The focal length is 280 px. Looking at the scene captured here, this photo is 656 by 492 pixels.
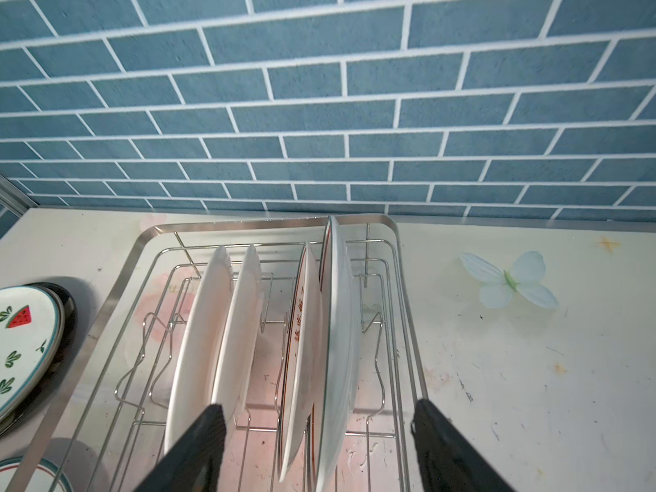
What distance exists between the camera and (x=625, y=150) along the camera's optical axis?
355mm

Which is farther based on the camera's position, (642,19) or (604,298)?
(604,298)

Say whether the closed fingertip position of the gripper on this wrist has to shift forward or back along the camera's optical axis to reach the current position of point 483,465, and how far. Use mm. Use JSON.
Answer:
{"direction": "back", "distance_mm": 26}

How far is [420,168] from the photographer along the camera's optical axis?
40.8 cm

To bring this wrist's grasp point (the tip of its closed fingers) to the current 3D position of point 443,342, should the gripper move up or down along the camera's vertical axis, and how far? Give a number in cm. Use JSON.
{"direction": "down", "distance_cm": 5.6}

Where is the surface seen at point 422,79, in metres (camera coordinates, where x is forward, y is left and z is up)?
(0.322, -0.105, 0.173)

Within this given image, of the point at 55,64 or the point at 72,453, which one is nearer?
the point at 72,453

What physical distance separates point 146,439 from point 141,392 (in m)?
0.05

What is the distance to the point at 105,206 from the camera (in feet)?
1.88

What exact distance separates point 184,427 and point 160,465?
0.13 meters

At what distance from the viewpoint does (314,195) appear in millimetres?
474

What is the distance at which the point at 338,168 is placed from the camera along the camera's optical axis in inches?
16.79

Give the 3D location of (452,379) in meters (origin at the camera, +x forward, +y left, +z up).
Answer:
(0.312, -0.139, -0.141)

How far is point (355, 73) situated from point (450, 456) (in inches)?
13.61

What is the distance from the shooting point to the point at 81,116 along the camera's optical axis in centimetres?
41.2

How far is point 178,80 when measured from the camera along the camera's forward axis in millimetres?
353

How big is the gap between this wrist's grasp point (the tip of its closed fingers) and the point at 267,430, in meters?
0.25

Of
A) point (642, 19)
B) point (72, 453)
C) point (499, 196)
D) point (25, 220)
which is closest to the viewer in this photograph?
point (642, 19)

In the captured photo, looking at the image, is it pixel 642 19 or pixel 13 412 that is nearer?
pixel 642 19

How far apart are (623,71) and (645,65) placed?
15 millimetres

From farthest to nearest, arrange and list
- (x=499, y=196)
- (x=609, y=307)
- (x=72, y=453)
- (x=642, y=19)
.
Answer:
(x=499, y=196) > (x=609, y=307) > (x=72, y=453) > (x=642, y=19)

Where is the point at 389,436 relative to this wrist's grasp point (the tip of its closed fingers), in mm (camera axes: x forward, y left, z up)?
(193, -69, -132)

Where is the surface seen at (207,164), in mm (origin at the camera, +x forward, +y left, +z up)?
(454, 200, 124)

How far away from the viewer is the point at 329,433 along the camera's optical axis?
17.6 centimetres

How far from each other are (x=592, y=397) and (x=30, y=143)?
34.24 inches

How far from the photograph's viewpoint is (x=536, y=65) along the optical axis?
30.1cm

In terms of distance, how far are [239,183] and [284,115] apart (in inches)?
6.07
